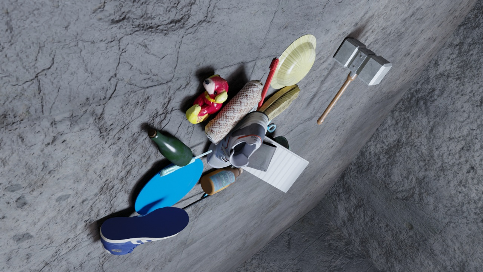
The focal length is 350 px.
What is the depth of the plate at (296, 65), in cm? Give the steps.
Edges: (314, 36), (274, 89)
Physical span across the view: about 19.0 cm
Apparent span = sqrt((314 - 274)^2 + (89 - 36)^2) = 66 px
Depth = focal length * physical span / apparent span = 350 * 19.0 / 66 = 100.8 cm
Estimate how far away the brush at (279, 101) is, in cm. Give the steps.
Edges: (265, 114), (297, 86)
Physical span across the view: about 13.3 cm
Apparent span = sqrt((297 - 265)^2 + (114 - 86)^2) = 43 px
Depth = focal length * physical span / apparent span = 350 * 13.3 / 43 = 108.3 cm
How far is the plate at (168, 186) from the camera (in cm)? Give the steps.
Edges: (135, 199), (200, 177)
Physical span across the view: about 19.0 cm
Apparent span = sqrt((200 - 135)^2 + (199 - 177)^2) = 69 px
Depth = focal length * physical span / apparent span = 350 * 19.0 / 69 = 96.4 cm
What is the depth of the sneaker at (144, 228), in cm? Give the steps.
Edges: (100, 239), (188, 221)
Physical span across the view: about 24.8 cm
Apparent span = sqrt((188 - 100)^2 + (239 - 221)^2) = 90 px
Depth = focal length * physical span / apparent span = 350 * 24.8 / 90 = 96.4 cm
